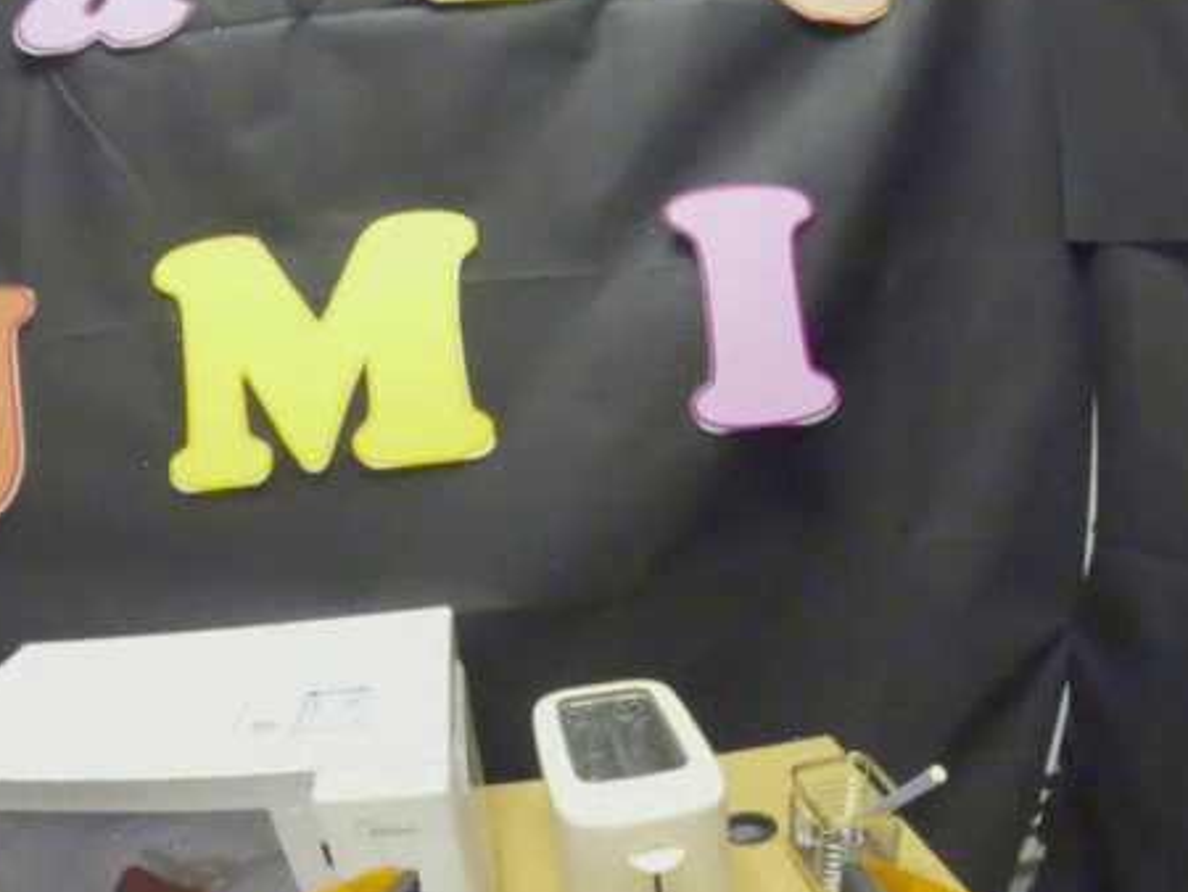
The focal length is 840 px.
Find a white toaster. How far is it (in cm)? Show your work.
Pixel: (629, 816)
Edge pixels: (554, 832), (726, 801)
Size in pixels = sqrt((726 - 554)**2 + (832 - 801)**2) = 175 px
Physical size ~ 12.1 cm
Distance = focal length * physical size / size in pixels = 840 * 12.1 / 175 = 58.1 cm
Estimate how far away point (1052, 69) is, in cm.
83.5
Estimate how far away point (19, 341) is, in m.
0.747
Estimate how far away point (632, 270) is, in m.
0.877
